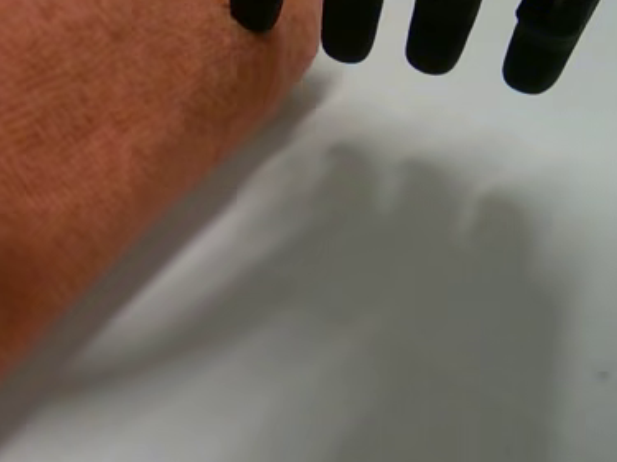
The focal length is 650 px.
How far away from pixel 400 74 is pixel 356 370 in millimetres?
147

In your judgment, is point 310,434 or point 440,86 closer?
point 310,434

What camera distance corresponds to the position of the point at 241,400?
14.9 centimetres

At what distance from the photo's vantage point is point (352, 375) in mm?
155

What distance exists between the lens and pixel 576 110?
0.840ft

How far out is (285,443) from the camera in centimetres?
14.2

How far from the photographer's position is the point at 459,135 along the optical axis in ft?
0.764

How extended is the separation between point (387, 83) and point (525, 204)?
3.17 inches

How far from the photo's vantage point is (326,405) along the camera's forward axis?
0.150 m

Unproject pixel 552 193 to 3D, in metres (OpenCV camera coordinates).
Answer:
(0.074, -0.011, 0.210)

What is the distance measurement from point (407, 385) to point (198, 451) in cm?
5.1

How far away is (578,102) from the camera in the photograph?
26.3cm

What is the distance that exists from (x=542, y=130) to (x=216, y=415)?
0.525 feet

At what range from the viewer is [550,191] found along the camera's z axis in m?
0.211

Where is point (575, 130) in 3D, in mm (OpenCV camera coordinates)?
(93, -35, 244)

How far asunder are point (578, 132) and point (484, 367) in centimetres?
11.9

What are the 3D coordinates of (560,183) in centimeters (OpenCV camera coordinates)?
(7.8, -1.4, 21.5)

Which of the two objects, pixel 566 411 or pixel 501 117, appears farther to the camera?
pixel 501 117

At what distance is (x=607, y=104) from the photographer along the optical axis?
264 millimetres

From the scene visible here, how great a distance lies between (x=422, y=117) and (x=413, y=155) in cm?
2.6
